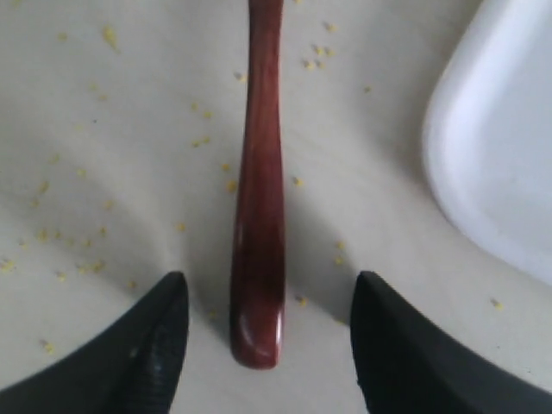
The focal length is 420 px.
1. From where this photo was taken, how far away is the spot at [517, 310]? I need it in centimetres. Round it.
~13 centimetres.
2. What depth would a depth sensor at the camera report for the spot at [80, 128]? I need it in centimetres. Round it.
~12 centimetres.
3. Could you estimate how far the spot at [416, 140] is from the camera? I need it in centimetres. Round it.
~12 centimetres.
